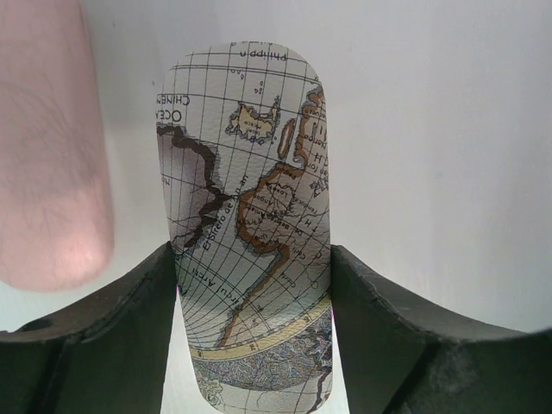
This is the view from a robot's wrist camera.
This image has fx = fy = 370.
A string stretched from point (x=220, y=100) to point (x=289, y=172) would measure 0.03 m.
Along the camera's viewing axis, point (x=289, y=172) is 0.12 m out.
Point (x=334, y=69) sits 0.22 m from the camera.
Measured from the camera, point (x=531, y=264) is 0.27 m away.
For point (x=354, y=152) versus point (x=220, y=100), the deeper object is point (x=354, y=152).
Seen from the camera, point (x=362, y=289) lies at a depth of 0.10 m.
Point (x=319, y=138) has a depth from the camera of 0.13 m.
